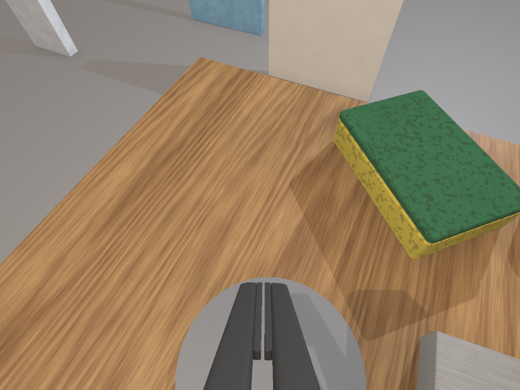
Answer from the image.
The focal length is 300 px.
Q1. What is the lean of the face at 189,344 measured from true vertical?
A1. 90 degrees

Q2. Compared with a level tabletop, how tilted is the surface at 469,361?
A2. 0 degrees

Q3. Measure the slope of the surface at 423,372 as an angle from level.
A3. 90 degrees

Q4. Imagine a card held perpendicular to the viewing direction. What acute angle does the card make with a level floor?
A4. 33 degrees

